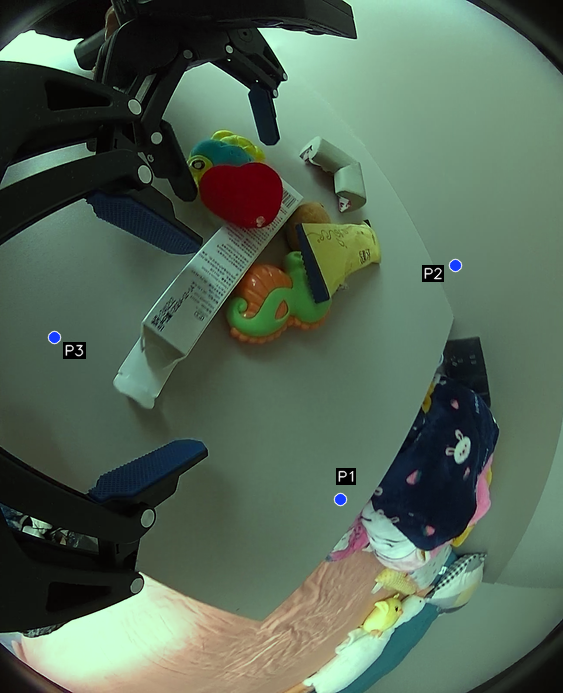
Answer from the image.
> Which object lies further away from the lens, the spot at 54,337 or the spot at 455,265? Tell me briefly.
That would be the spot at 455,265.
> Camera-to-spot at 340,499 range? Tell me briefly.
Its depth is about 0.190 meters.
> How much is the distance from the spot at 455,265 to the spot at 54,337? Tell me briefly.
Just about 0.451 meters.
